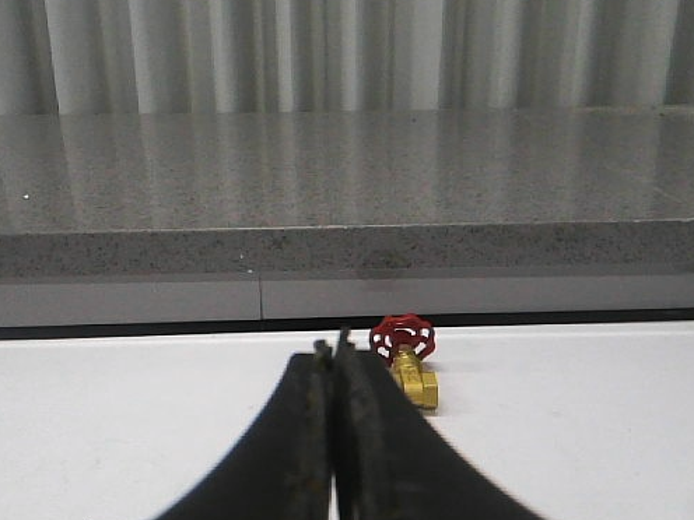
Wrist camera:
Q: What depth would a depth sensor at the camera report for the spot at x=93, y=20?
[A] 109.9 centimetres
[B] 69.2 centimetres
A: [A]
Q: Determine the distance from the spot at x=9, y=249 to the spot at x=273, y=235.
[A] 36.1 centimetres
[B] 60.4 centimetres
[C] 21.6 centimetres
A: [C]
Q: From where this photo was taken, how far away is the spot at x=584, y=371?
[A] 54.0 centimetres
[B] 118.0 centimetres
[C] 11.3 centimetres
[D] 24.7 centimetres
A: [A]
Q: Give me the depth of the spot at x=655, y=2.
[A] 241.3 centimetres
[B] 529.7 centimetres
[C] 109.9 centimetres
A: [C]
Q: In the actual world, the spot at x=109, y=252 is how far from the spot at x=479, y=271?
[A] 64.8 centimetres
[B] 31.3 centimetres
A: [B]
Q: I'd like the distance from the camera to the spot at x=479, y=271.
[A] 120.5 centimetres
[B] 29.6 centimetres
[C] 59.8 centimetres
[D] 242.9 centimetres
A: [C]
